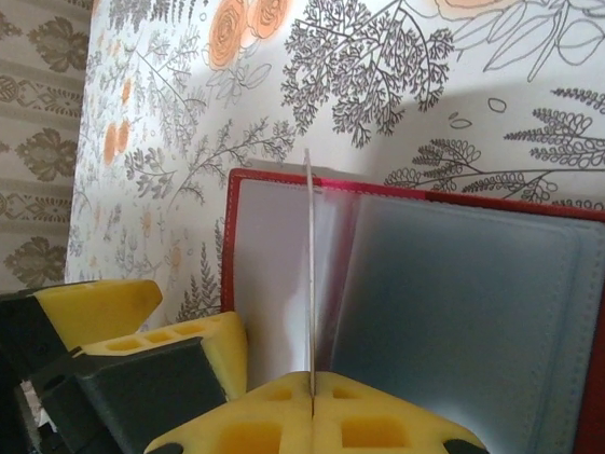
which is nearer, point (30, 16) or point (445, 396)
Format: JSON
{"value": "point (445, 396)"}
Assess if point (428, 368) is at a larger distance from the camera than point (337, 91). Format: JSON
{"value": false}
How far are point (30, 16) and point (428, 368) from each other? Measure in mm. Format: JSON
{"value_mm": 631}
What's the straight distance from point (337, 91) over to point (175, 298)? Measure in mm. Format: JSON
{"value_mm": 159}
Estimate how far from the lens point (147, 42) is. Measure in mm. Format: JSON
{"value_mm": 326}
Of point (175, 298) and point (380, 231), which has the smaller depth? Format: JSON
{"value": "point (380, 231)"}
